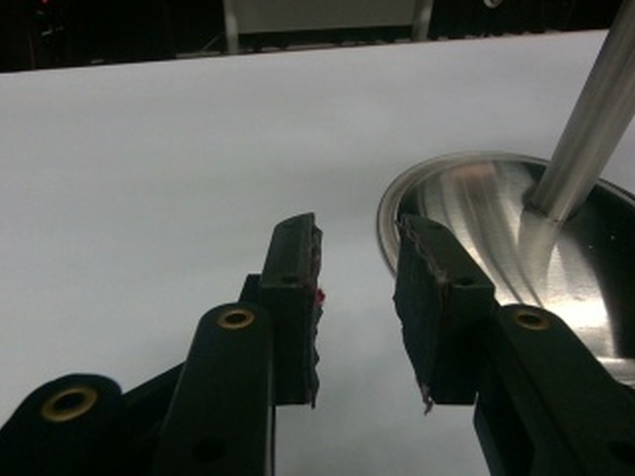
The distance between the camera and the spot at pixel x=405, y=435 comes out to 13.3cm.
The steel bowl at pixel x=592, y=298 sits 17.3cm from the camera.
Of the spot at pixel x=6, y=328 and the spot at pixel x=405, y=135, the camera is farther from the spot at pixel x=405, y=135.
